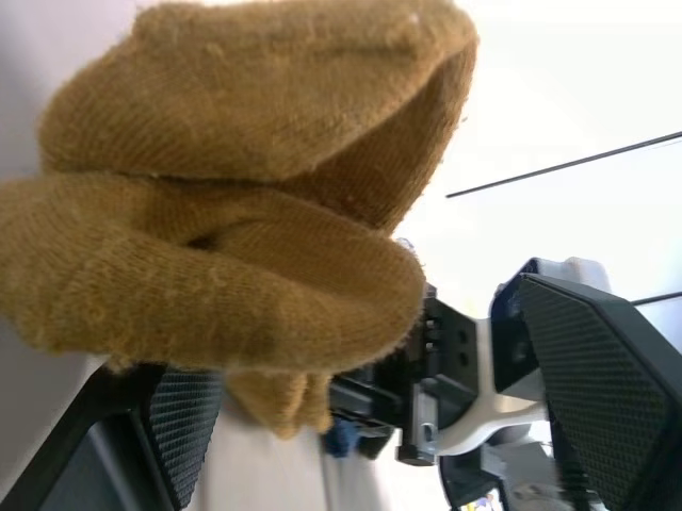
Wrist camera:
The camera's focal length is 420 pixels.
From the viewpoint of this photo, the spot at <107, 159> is 64 millimeters away.
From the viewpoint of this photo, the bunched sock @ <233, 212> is 69 millimeters away.
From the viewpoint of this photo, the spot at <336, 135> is 64 millimeters away.
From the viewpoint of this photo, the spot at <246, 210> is 69 millimeters away.
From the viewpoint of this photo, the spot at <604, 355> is 67 millimeters away.
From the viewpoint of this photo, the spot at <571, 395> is 77 millimeters away.
